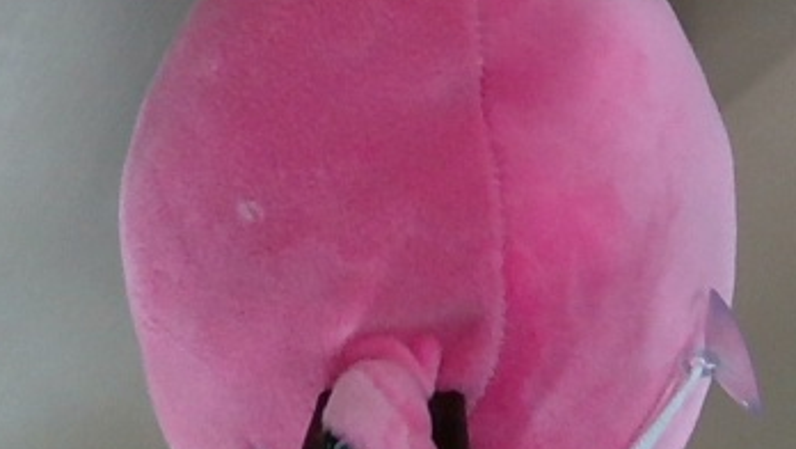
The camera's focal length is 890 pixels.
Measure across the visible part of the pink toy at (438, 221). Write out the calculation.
Actual span ~ 13.5 cm
Endpoints: (156, 407), (692, 55)
Span in pixels = sqrt((692 - 156)**2 + (407 - 55)**2) = 641 px
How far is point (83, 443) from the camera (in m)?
0.430
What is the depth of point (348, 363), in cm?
15.7
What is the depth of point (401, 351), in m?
0.156
